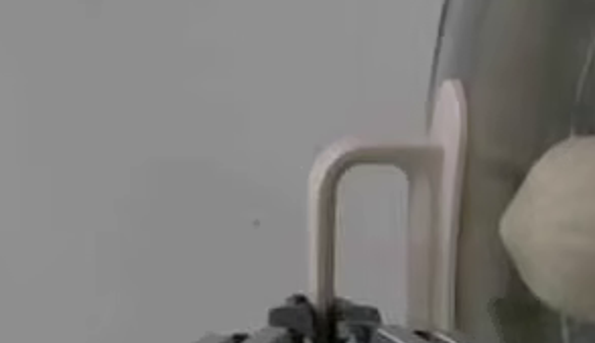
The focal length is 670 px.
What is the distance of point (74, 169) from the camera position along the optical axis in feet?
1.780

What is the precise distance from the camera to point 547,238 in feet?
0.883

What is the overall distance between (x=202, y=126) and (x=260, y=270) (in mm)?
129

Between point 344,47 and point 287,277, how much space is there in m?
0.193

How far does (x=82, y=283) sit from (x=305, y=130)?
0.227 meters

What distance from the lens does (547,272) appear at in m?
0.273

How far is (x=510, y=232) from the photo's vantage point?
0.292 metres

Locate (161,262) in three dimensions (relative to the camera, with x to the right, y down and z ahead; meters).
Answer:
(-0.113, 0.076, 0.555)

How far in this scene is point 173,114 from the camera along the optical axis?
0.532 metres

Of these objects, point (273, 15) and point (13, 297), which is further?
point (13, 297)

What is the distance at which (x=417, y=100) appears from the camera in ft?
1.733

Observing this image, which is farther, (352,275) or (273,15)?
(352,275)

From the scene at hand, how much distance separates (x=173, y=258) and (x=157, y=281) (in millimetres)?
24

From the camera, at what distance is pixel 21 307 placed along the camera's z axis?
56.4 cm

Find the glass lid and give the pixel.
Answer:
[524, 1]

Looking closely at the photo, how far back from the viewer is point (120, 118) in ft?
1.752

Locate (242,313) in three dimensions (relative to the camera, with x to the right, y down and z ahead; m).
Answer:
(-0.046, 0.119, 0.564)
